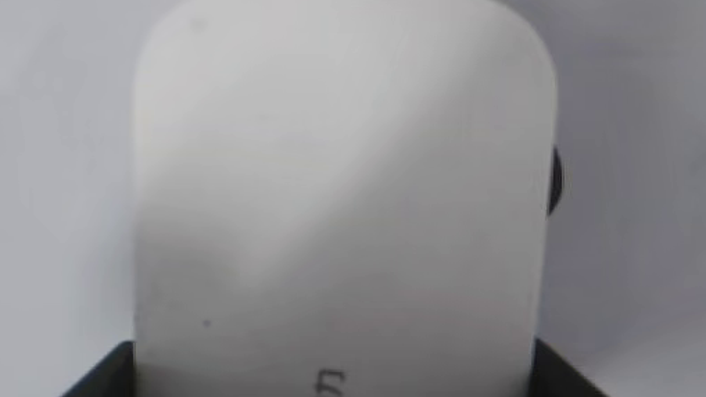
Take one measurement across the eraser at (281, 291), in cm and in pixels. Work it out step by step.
Real size: about 6.0 cm
Edge pixels: (136, 291), (538, 291)
Size in the image = 538 - 136 = 402 px
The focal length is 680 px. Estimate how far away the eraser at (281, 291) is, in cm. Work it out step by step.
Depth = focal length * real size / size in the image = 680 * 6.0 / 402 = 10.1 cm
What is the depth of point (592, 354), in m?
0.15
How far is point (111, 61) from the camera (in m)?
0.15
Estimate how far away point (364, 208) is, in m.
0.10
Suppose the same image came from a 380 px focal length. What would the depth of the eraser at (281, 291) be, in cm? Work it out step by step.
Depth = focal length * real size / size in the image = 380 * 6.0 / 402 = 5.7 cm
